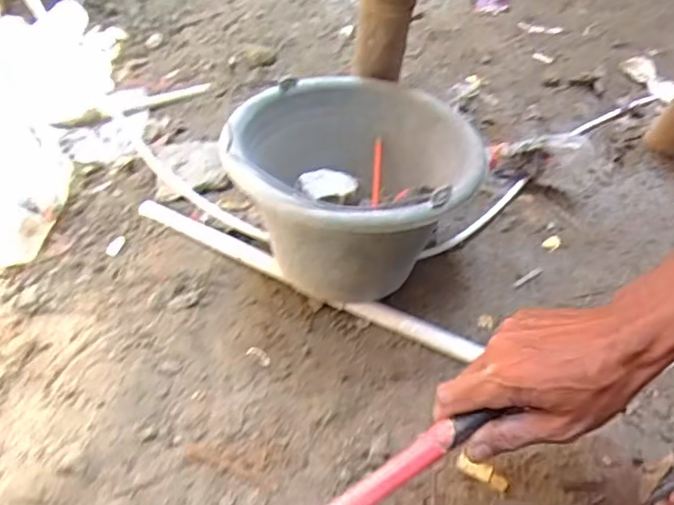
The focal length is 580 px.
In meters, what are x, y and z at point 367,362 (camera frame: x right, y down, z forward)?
(0.032, 0.115, 0.608)

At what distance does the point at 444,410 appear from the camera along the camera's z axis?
417mm

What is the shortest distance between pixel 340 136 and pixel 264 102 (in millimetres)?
103

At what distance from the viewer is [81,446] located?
53.9 cm

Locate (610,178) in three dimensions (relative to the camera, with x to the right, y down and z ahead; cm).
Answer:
(37.5, -10.1, 79.9)

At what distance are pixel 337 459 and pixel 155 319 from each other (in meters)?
0.253

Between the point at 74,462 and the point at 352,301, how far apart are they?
30.6 centimetres

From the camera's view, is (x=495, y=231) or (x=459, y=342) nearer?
(x=459, y=342)

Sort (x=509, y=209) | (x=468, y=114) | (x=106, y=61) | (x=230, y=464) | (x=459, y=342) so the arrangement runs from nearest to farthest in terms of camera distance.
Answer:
(x=230, y=464) < (x=459, y=342) < (x=509, y=209) < (x=468, y=114) < (x=106, y=61)

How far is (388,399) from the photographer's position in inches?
22.80

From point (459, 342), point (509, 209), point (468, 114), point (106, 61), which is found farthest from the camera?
point (106, 61)

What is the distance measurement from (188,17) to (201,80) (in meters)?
0.188

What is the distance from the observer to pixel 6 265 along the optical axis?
0.694 metres

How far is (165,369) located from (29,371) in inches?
5.55

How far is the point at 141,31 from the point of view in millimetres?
1041

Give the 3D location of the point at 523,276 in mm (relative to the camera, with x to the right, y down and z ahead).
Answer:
(218, 28, 681)

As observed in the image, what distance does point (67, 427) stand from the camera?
1.813ft

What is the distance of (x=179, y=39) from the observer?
40.41 inches

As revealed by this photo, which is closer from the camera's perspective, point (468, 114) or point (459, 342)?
point (459, 342)

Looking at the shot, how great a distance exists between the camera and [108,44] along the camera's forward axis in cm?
100.3

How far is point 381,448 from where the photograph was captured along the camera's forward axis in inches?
21.11

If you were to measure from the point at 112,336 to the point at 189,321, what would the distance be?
0.268 ft

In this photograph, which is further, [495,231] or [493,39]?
[493,39]
